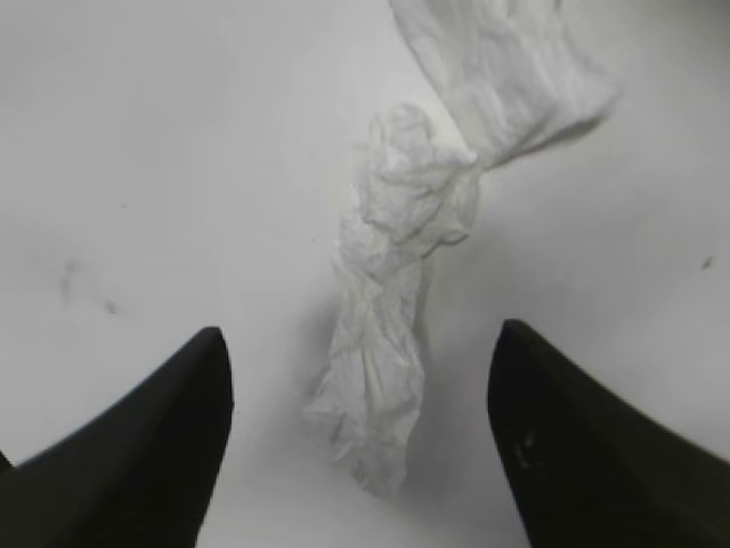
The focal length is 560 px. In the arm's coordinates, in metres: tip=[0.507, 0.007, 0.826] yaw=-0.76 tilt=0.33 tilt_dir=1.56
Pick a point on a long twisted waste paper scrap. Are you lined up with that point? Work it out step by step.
Long twisted waste paper scrap: pixel (392, 308)
Going straight down, the gripper lands at: (388, 321)
Offset right in the image ≈ 0.001 m
Offset up in the image ≈ 0.004 m
Image right, in the arm's axes = (cos(yaw), sin(yaw)) = (cos(-0.76), sin(-0.76)) = (0.725, -0.689)
Image up, in the arm's axes = (-sin(yaw), cos(yaw)) = (0.689, 0.725)
Move = offset right · image right + offset up · image up = 0.001 · (0.725, -0.689) + 0.004 · (0.689, 0.725) = (0.003, 0.002) m
Goal = tip + move = (0.507, 0.007) + (0.003, 0.002) = (0.510, 0.009) m
Distance to move = √(0.003² + 0.002²) = 0.004 m
Lined up (within 0.02 m)? 0.004 < 0.02, so yes
